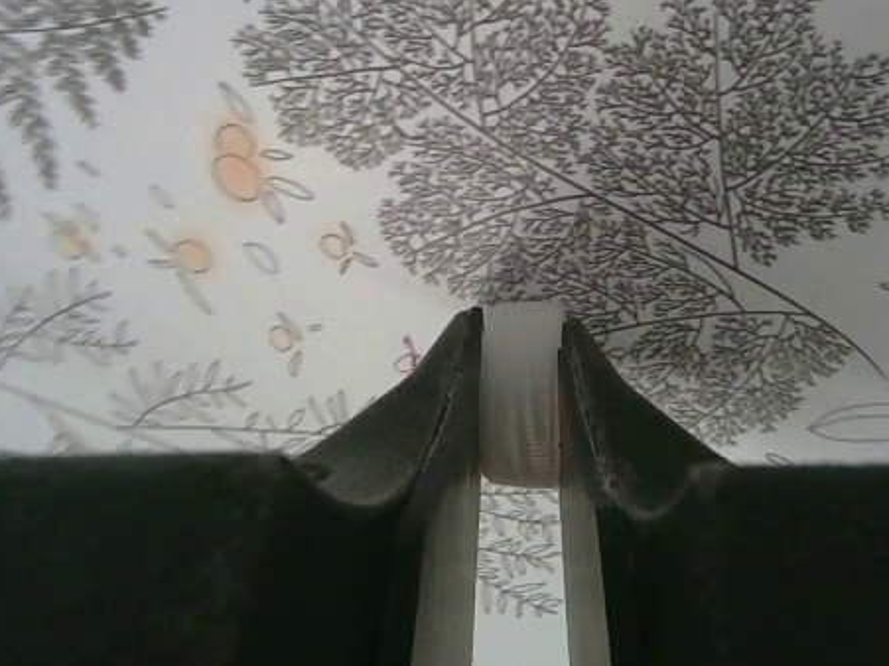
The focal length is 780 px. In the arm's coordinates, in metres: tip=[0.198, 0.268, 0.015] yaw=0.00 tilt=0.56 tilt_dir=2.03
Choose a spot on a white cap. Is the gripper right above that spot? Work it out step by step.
White cap: pixel (523, 391)
Where the gripper would land: (521, 333)
Gap right in the image: about 0.005 m
Gap up in the image: about -0.002 m
Image right, in the arm's axes = (cos(yaw), sin(yaw)) = (cos(0.00), sin(0.00)) = (1.000, 0.000)
Image up, in the arm's axes = (-sin(yaw), cos(yaw)) = (0.000, 1.000)
Move = gap right * image right + gap up * image up = 0.005 * (1.000, 0.000) + (-0.002) * (0.000, 1.000) = (0.005, -0.002) m
Target = tip + move = (0.198, 0.268) + (0.005, -0.002) = (0.203, 0.266) m
Length of the move = sqrt(0.005^2 + (-0.002)^2) = 0.005 m
Lined up (within 0.02 m)? 0.005 < 0.02, so yes
